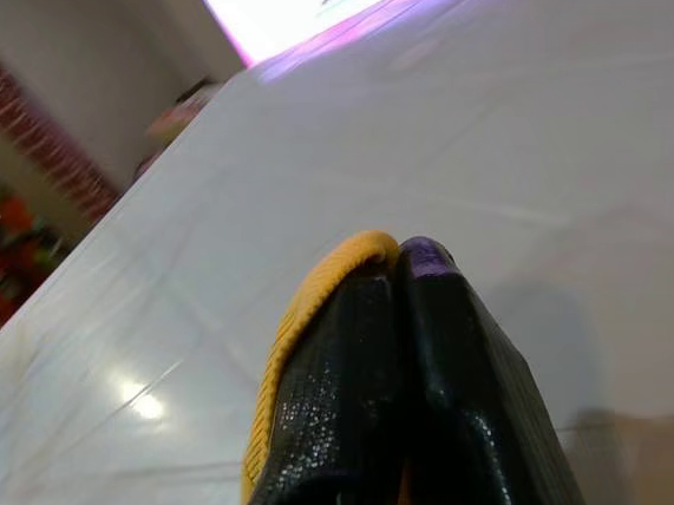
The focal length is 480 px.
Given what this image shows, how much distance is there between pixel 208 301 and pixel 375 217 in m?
0.10

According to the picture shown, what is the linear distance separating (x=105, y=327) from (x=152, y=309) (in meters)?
0.04

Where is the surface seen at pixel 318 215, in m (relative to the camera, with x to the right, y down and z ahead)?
(-0.010, -0.019, 0.248)

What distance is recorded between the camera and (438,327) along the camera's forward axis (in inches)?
2.58

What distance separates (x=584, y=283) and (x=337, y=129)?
0.790 ft

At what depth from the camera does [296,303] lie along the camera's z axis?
0.255 ft

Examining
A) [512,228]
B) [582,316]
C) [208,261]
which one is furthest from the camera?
[208,261]

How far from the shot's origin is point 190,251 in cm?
31.3

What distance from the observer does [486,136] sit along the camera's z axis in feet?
0.71

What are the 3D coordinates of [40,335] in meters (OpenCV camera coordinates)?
(-0.222, 0.062, 0.364)

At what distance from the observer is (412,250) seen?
85 millimetres

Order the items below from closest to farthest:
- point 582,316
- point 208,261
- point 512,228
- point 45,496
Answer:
point 582,316, point 512,228, point 45,496, point 208,261

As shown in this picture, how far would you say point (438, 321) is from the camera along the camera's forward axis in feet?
0.22

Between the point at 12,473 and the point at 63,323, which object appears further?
the point at 63,323

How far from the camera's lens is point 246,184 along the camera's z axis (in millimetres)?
356

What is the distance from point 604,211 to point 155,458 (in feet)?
0.57

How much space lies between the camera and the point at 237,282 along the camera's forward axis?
0.794 ft

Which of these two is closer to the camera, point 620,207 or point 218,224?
point 620,207

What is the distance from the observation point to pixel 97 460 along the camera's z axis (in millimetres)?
197

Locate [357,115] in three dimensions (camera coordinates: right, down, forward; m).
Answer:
(0.015, -0.098, 0.340)

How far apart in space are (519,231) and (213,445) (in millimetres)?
126

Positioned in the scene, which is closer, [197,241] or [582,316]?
[582,316]

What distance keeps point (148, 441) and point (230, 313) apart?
6.2cm
